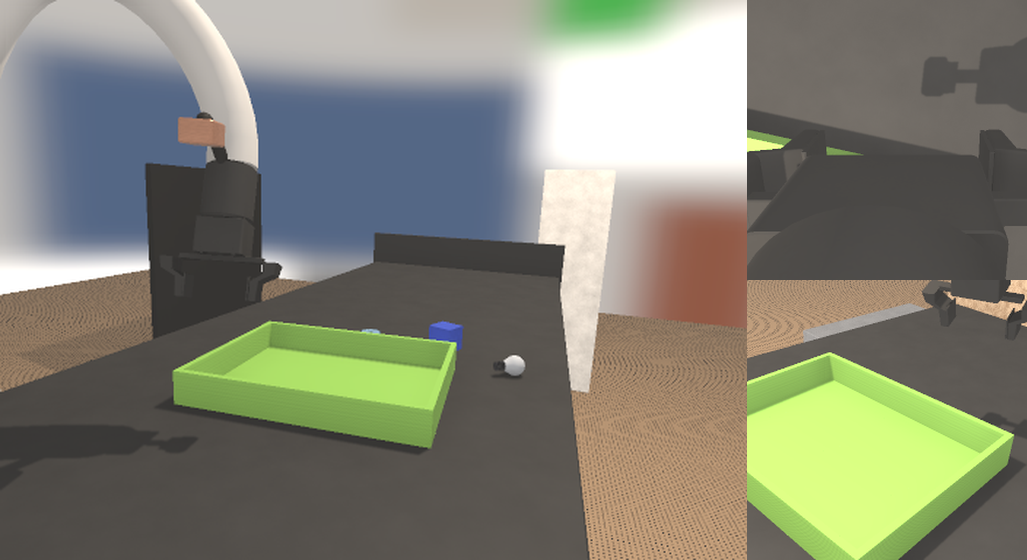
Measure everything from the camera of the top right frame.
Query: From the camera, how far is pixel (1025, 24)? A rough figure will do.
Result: around 29 centimetres
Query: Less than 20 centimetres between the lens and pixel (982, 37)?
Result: nope
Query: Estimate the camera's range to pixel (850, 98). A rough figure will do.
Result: around 30 centimetres
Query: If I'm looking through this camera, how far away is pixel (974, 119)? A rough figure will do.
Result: around 29 centimetres
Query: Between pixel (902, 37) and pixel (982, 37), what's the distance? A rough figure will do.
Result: around 7 centimetres
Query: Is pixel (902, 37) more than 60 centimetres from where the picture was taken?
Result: nope
